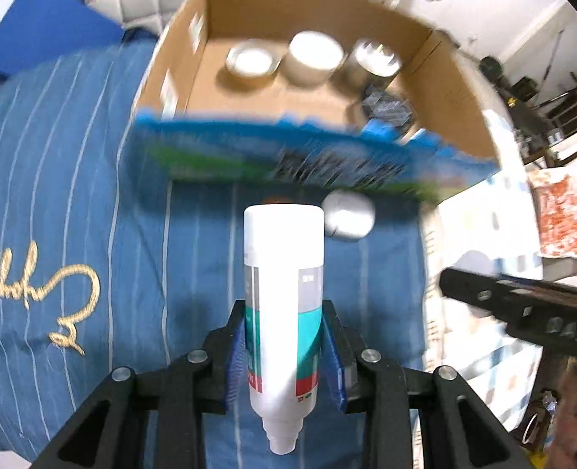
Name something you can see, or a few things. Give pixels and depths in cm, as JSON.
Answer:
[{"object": "blue striped blanket", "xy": [69, 206], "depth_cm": 21.3}, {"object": "white bottle", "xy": [283, 291], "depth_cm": 8.4}]

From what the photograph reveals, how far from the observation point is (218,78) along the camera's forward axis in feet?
0.901

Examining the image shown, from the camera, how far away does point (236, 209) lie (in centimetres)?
25.0

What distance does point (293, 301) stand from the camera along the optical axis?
85 mm

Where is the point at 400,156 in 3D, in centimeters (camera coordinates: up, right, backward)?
(6.6, 9.5, -19.8)

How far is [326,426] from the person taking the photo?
0.220 metres

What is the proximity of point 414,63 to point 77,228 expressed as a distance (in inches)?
20.23

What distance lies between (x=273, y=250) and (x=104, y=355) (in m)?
0.244

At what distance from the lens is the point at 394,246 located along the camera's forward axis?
10.76 inches

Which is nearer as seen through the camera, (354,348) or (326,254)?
(354,348)

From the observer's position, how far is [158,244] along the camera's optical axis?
229 millimetres

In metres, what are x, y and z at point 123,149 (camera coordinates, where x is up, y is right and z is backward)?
(0.098, -0.186, -0.238)

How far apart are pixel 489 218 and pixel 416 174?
20.8 cm

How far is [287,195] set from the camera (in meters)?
0.263

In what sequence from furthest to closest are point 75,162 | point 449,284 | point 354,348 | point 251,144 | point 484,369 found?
point 484,369 > point 75,162 > point 251,144 > point 449,284 > point 354,348

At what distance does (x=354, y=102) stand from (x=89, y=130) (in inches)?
13.54

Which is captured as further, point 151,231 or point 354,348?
point 151,231

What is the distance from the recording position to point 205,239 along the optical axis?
0.239 meters
